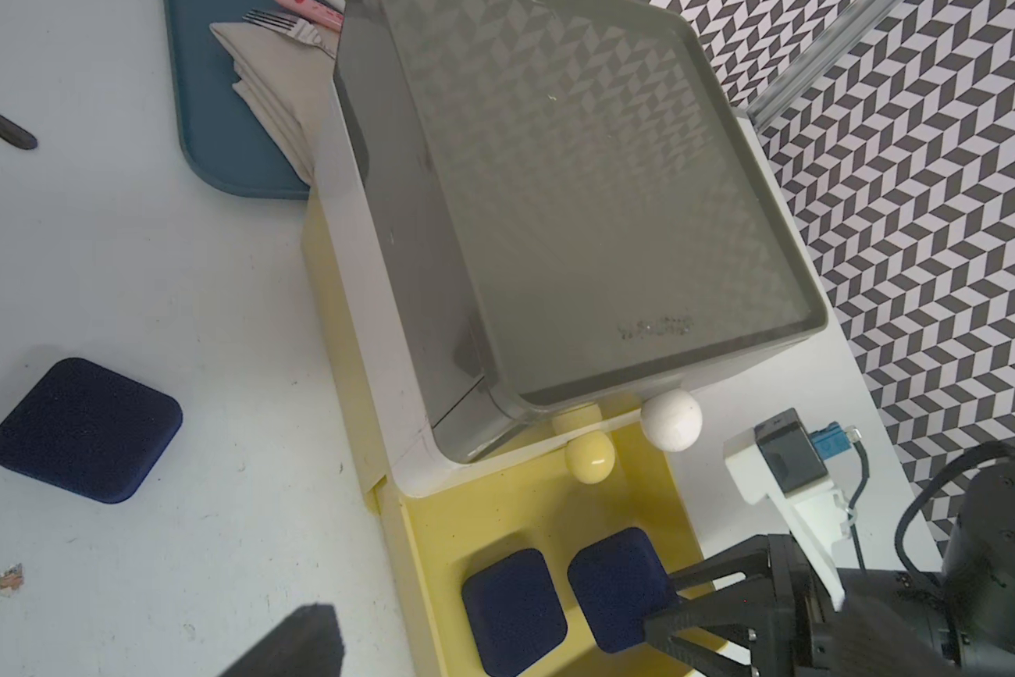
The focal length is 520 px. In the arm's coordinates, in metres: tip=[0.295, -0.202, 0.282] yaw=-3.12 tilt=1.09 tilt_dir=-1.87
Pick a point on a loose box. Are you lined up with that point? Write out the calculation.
Loose box: at (83, 429)
Spot straight below the gripper: (317, 638)
Gap right in the picture ≈ -0.132 m
Gap up in the picture ≈ 0.083 m
Picture right, in the arm's axes = (cos(yaw), sin(yaw)) = (cos(-3.12), sin(-3.12)) = (-1.000, -0.022)
Picture up, in the arm's axes = (-sin(yaw), cos(yaw)) = (0.022, -1.000)
Move = gap right · picture right + gap up · picture up = -0.132 · (-1.000, -0.022) + 0.083 · (0.022, -1.000) = (0.134, -0.080) m
Target = tip + move = (0.295, -0.202) + (0.134, -0.080) = (0.429, -0.282) m
Distance to move = √(0.134² + (-0.080)²) = 0.156 m
Lined up (within 0.02 m)? 0.156 ≥ 0.02, so no
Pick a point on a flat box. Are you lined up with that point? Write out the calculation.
Flat box: at (513, 611)
Spot straight below the gripper: (317, 638)
Gap right in the picture ≈ 0.110 m
Gap up in the picture ≈ 0.015 m
Picture right, in the arm's axes = (cos(yaw), sin(yaw)) = (cos(-3.12), sin(-3.12)) = (-1.000, -0.022)
Picture up, in the arm's axes = (-sin(yaw), cos(yaw)) = (0.022, -1.000)
Move = gap right · picture right + gap up · picture up = 0.110 · (-1.000, -0.022) + 0.015 · (0.022, -1.000) = (-0.110, -0.017) m
Target = tip + move = (0.295, -0.202) + (-0.110, -0.017) = (0.185, -0.219) m
Distance to move = √((-0.110)² + (-0.017)²) = 0.111 m
Lined up (within 0.02 m)? 0.111 ≥ 0.02, so no
